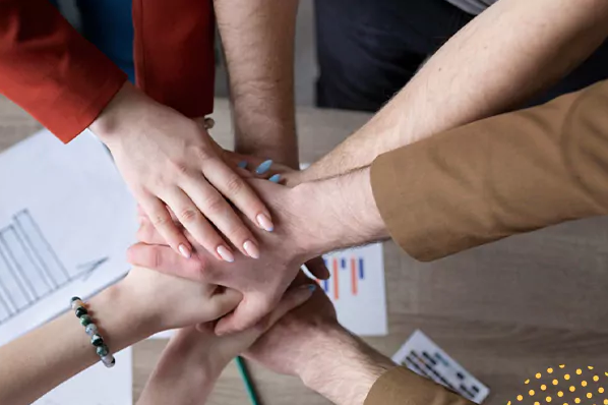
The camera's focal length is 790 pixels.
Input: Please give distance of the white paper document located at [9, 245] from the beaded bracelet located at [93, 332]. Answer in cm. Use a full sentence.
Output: The white paper document located at [9, 245] and the beaded bracelet located at [93, 332] are 15.5 centimetres apart.
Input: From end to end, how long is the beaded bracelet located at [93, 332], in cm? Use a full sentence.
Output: Lengthwise, the beaded bracelet located at [93, 332] comes in at around 7.1 centimetres.
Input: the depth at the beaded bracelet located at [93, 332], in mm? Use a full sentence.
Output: In this image, the depth of the beaded bracelet located at [93, 332] is roughly 713 millimetres.
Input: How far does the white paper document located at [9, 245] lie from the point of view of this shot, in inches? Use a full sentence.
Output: The depth of the white paper document located at [9, 245] is 31.5 inches.
